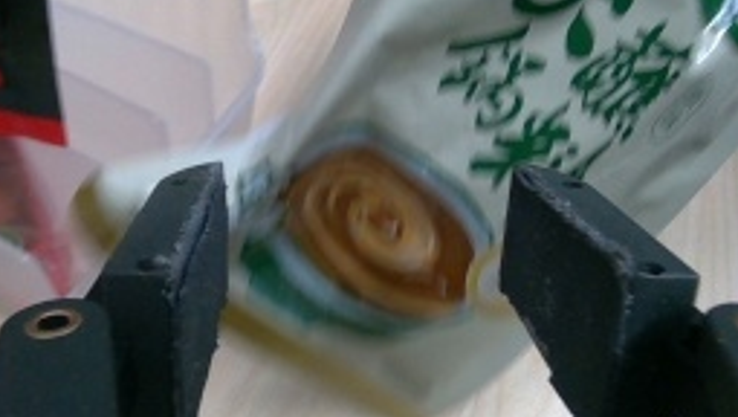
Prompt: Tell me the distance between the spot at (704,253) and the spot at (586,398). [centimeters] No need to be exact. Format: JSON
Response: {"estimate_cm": 20}

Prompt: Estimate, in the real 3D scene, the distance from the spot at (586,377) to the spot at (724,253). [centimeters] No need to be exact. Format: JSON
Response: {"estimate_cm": 21}

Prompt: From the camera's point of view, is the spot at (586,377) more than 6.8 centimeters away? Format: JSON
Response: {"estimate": true}

